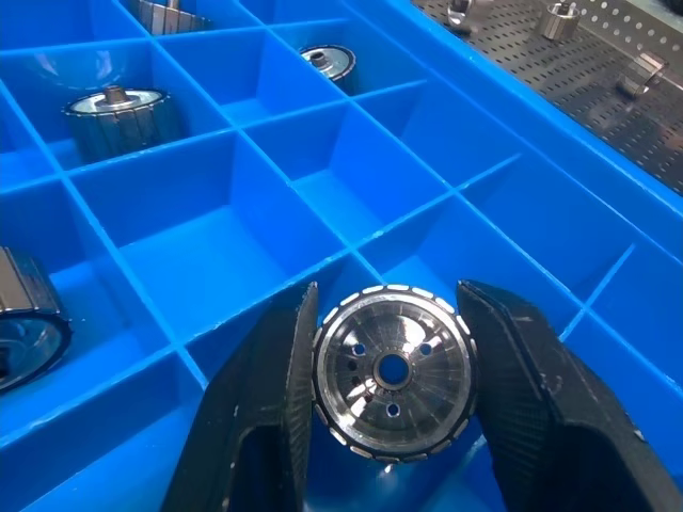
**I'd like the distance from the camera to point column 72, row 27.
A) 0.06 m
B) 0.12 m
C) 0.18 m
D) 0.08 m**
C)

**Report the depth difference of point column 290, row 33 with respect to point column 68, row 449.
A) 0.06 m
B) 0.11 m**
B)

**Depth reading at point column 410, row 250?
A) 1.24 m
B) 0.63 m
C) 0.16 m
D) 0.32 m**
C)

